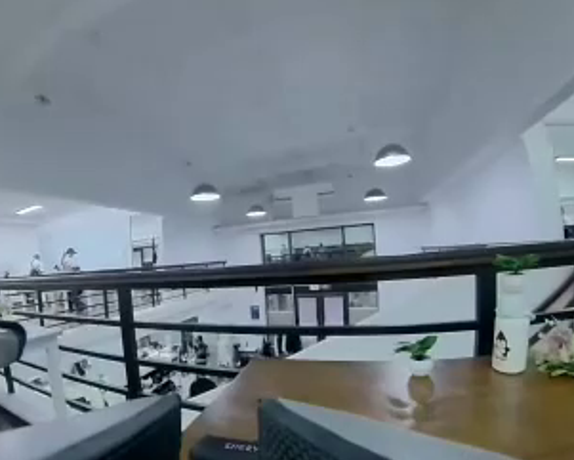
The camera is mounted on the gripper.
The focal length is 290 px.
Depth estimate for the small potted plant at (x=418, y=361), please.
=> 0.66 m
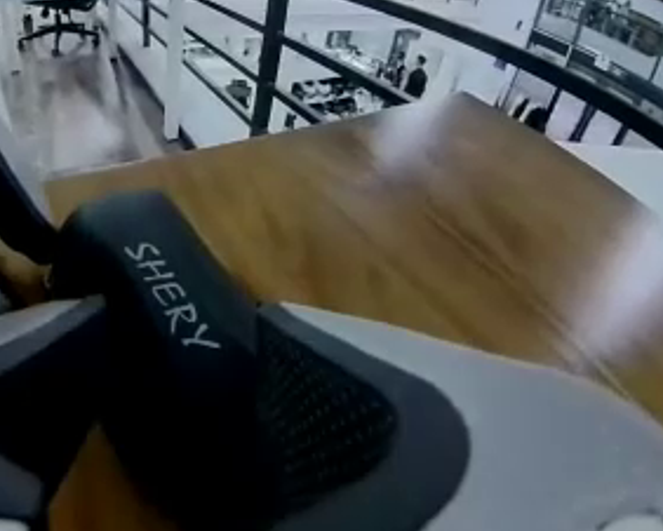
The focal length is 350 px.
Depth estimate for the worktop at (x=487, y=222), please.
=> 0.29 m
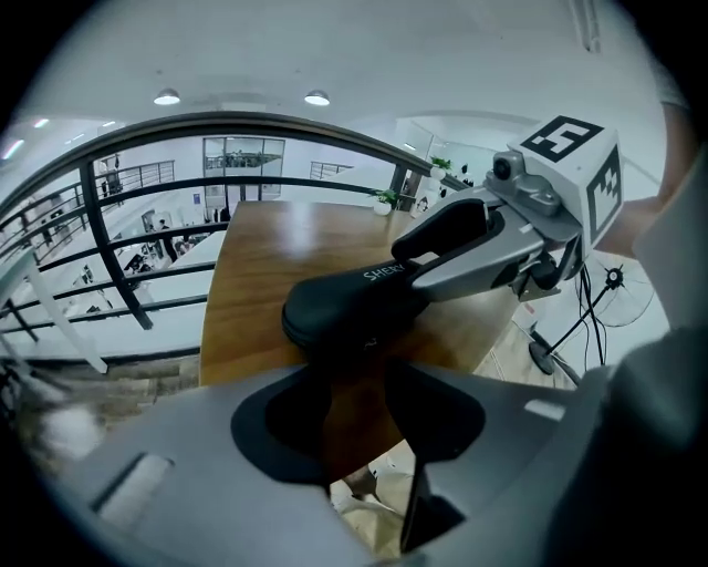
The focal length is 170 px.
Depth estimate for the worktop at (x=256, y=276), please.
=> 0.17 m
